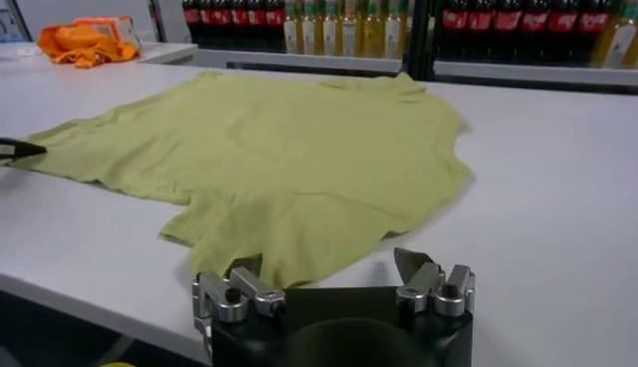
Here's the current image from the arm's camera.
Depth check: is the surface at (71,56) in front of the surface at (37,302) from the camera's point of view?
Answer:
no
Need the camera-distance difference: the surface at (369,157) minus the sleeve @ (279,239). Report lengths in meters.
Answer:
about 0.128 m
depth of the surface at (210,267)
Report lengths in meters.
Answer:
about 0.242 m
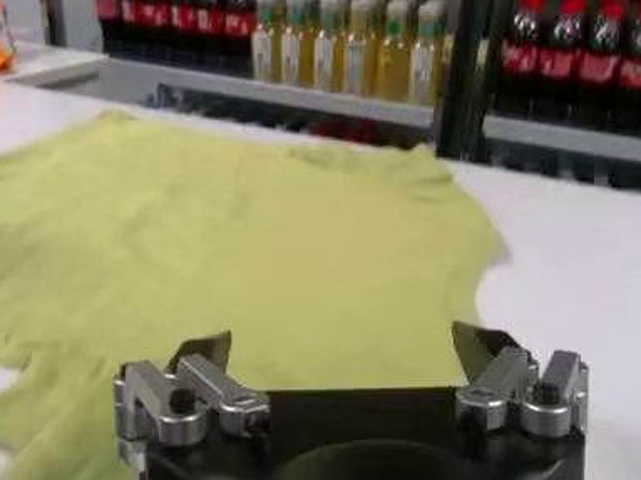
Depth check: is the surface at (536,102) in front of the shirt @ (176,224) from the camera's point of view?
Answer:
no
Need the camera-distance difference: the surface at (636,20) minus the surface at (35,245). Report lengths in meters.
Answer:
about 0.549 m
depth of the surface at (566,233)
Report lengths in meters.
Answer:
about 0.524 m
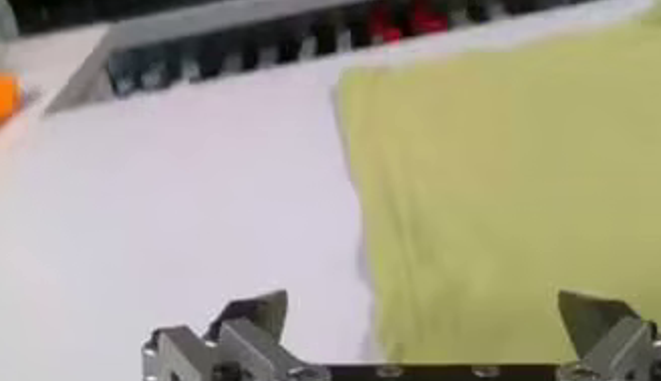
Depth check: is the surface at (138,349) in front of the surface at (466,134) from the camera's point of view?
Answer:
yes
Need the camera-distance difference: the surface at (248,291) minus the surface at (563,341). Report lengths in meters.
Answer:
about 0.063 m
depth of the surface at (627,226)
Report lengths in meters.
Answer:
about 0.303 m
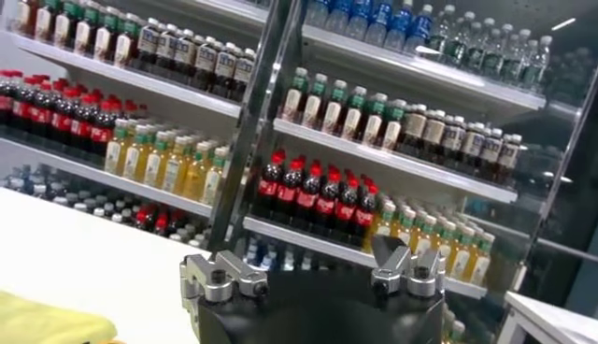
Depth check: is the surface at (416,149) in front of the green T-shirt @ (42,328) from the camera's point of view?
Answer:
no
depth of the surface at (523,251)
Report lengths in meters.
Answer:
about 0.987 m
